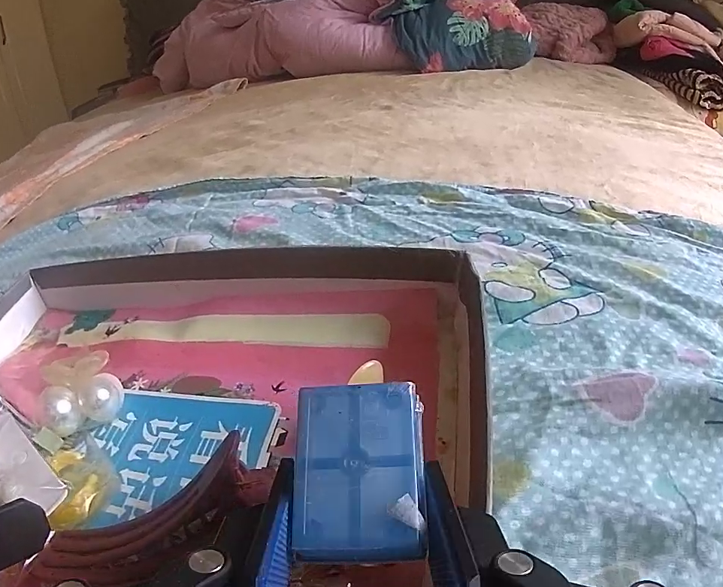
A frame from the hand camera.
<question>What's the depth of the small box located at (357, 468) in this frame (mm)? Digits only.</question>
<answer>97</answer>
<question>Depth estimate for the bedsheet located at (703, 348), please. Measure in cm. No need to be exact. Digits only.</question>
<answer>20</answer>
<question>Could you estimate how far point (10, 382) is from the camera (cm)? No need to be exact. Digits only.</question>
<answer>16</answer>
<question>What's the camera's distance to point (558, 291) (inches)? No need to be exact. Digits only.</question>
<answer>10</answer>
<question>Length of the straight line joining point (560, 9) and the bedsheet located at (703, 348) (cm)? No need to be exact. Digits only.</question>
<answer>151</answer>
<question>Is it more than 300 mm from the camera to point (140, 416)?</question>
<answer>no</answer>
